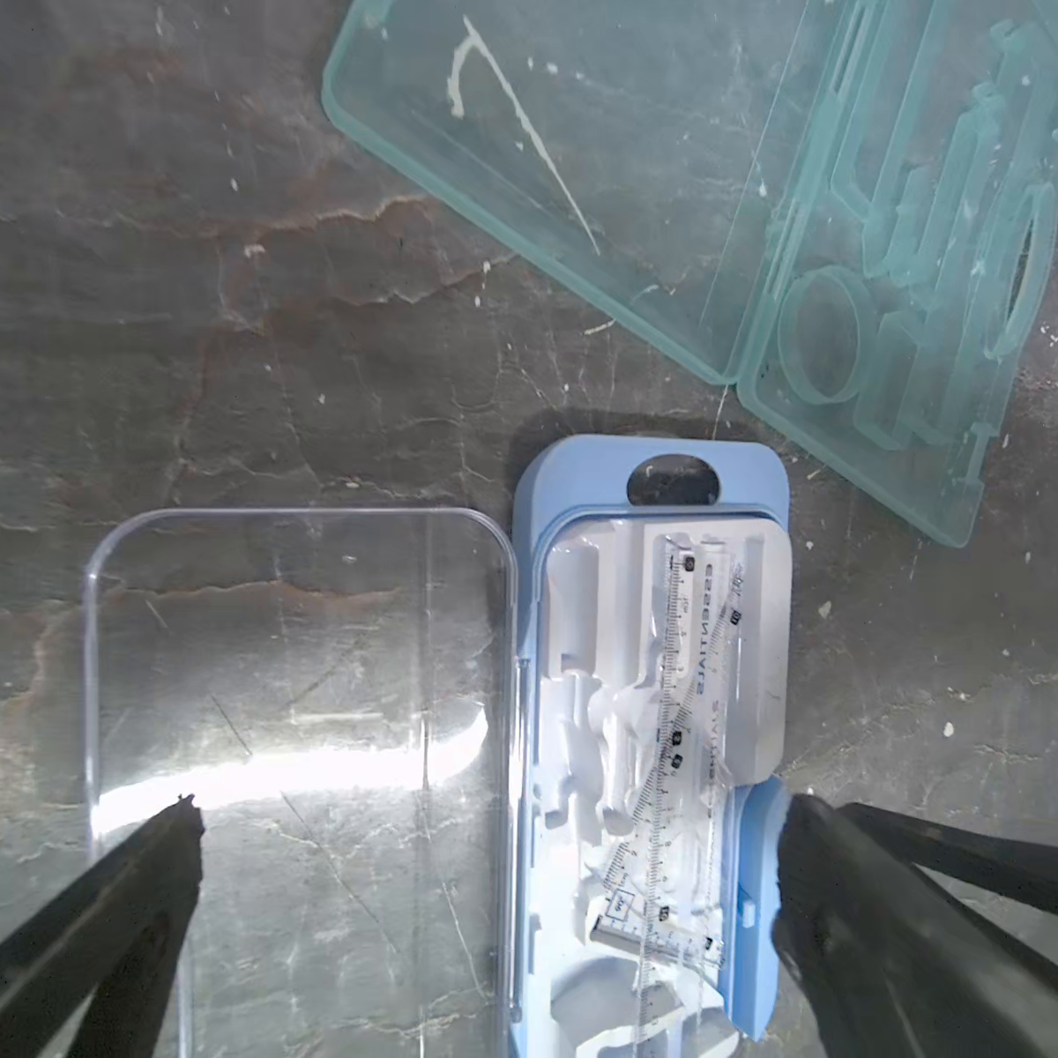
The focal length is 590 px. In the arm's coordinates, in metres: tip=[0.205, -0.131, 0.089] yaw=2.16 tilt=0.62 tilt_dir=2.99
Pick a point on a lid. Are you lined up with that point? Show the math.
Lid: pixel (784, 178)
Going straight down, the gripper lands at: (372, 697)
Offset right in the image ≈ 0.150 m
Offset up in the image ≈ 0.158 m
Image right, in the arm's axes = (cos(yaw), sin(yaw)) = (cos(2.16), sin(2.16)) = (-0.556, 0.831)
Image up, in the arm's axes = (-sin(yaw), cos(yaw)) = (-0.831, -0.556)
Move = offset right × image right + offset up × image up = 0.150 × (-0.556, 0.831) + 0.158 × (-0.831, -0.556) = (-0.215, 0.037) m
New position = tip + move = (0.205, -0.131) + (-0.215, 0.037) = (-0.010, -0.094) m
Distance to move = √((-0.215)² + 0.037²) = 0.218 m
Lined up (within 0.02 m)? 0.218 ≥ 0.02, so no
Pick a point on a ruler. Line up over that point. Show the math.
Ruler: pixel (660, 920)
Going straight down, the gripper lands at: (372, 697)
Offset right in the image ≈ 0.089 m
Offset up in the image ≈ -0.076 m
Image right, in the arm's axes = (cos(yaw), sin(yaw)) = (cos(2.16), sin(2.16)) = (-0.556, 0.831)
Image up, in the arm's axes = (-sin(yaw), cos(yaw)) = (-0.831, -0.556)
Move = offset right × image right + offset up × image up = 0.089 × (-0.556, 0.831) + (-0.076) × (-0.831, -0.556) = (0.014, 0.116) m
New position = tip + move = (0.205, -0.131) + (0.014, 0.116) = (0.219, -0.015) m
Distance to move = √(0.014² + 0.116²) = 0.117 m
Lined up before moving (within 0.02 m)? 0.117 ≥ 0.02, so no
